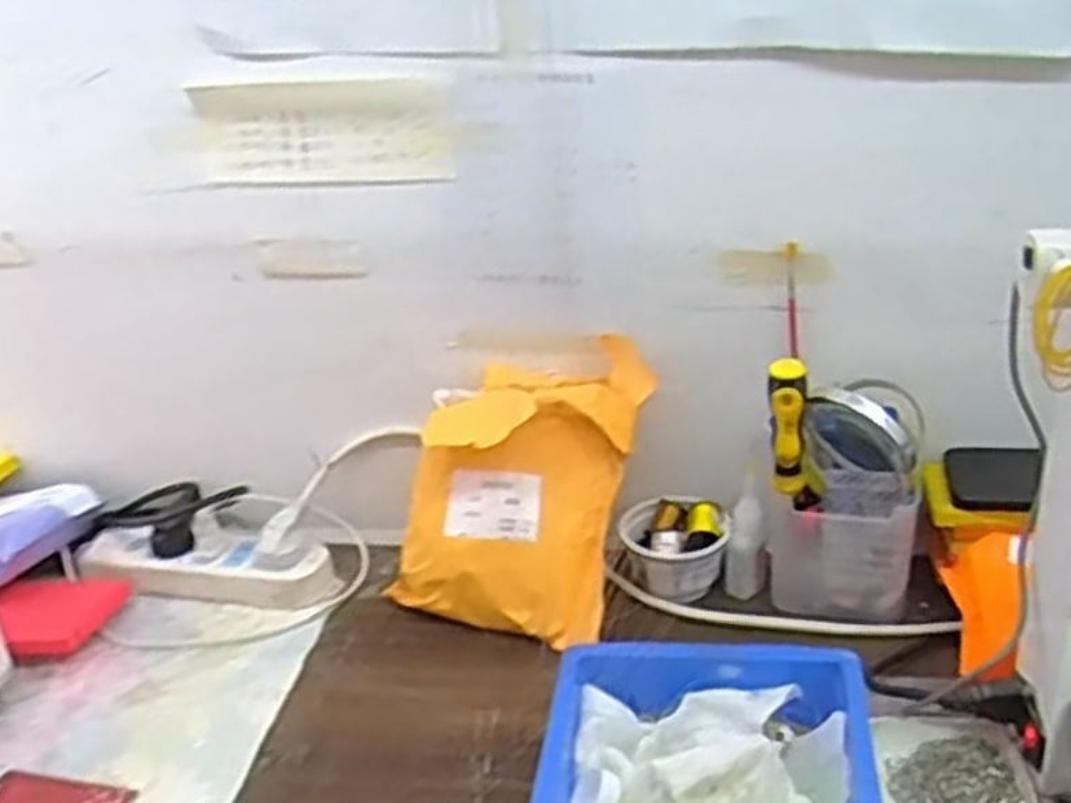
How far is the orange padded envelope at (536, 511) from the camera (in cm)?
76.6
